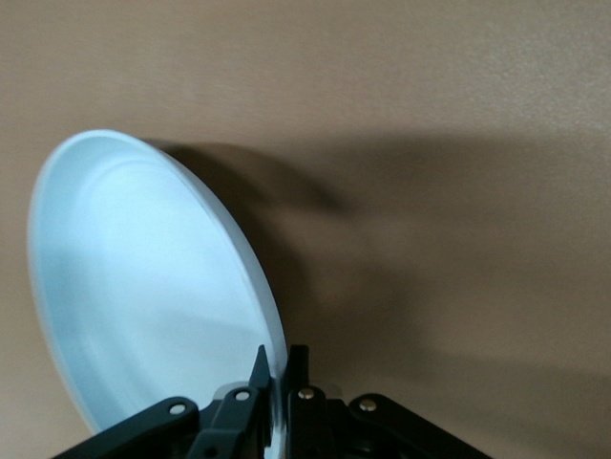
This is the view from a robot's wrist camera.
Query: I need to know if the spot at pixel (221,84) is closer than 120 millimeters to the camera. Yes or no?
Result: no
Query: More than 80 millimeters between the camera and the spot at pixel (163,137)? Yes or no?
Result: yes
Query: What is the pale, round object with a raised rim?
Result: A plate
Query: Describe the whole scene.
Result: A black gripper holds a pale, bluish-white round plate by its edge, with the plate tilted up on its side. Behind it is a plain tan surface with dark, soft shadows spreading to the right. No other objects are in view.
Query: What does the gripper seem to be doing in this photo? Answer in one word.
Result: Grasping
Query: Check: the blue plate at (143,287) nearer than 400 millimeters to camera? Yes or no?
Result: yes
